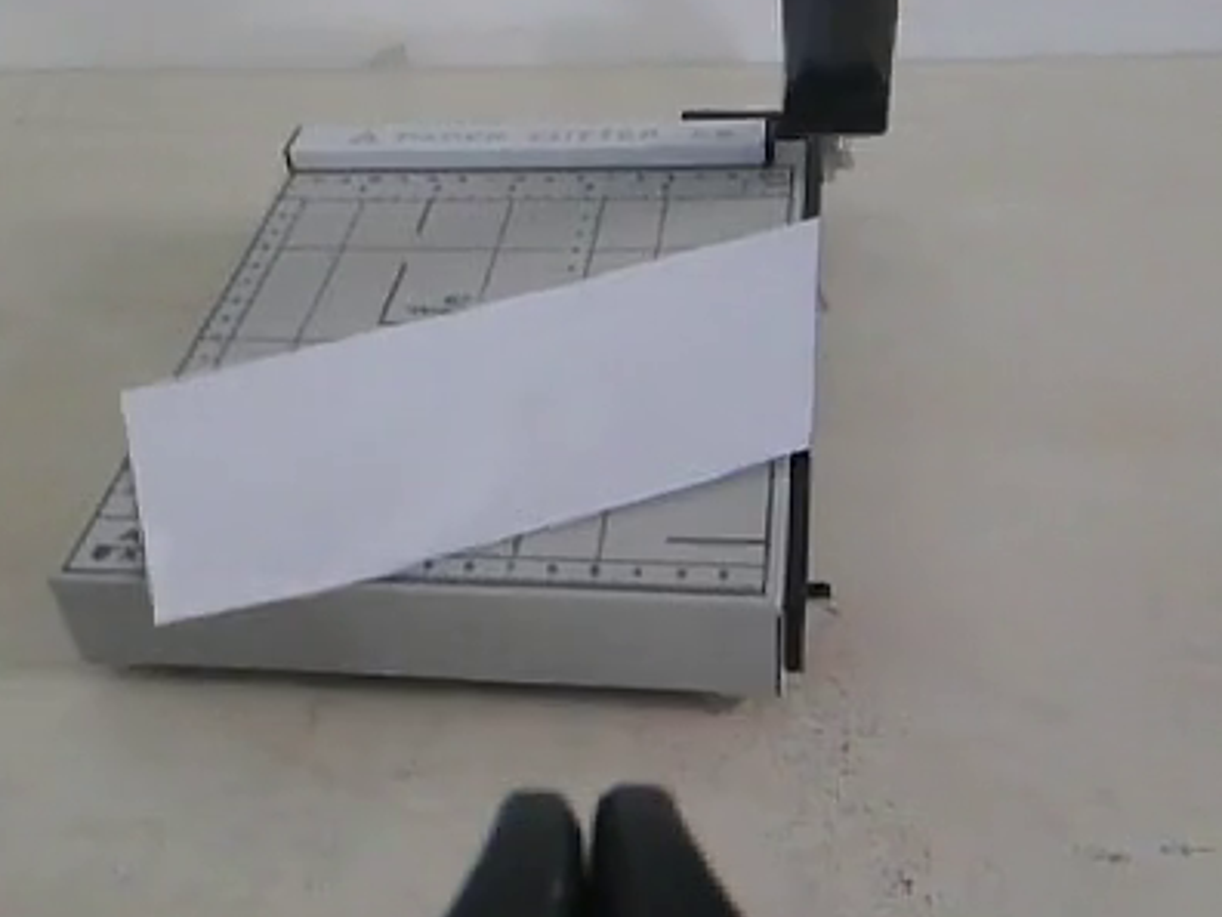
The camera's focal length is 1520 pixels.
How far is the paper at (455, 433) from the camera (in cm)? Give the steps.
Actual size ≈ 18.1 cm
Edges: (139, 513), (812, 345)
Size in the image = sqrt((812 - 139)^2 + (513 - 345)^2) = 694 px
Depth = focal length * actual size / size in the image = 1520 * 18.1 / 694 = 39.6 cm
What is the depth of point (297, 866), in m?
0.343
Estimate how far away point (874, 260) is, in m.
0.515
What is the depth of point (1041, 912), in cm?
31.8
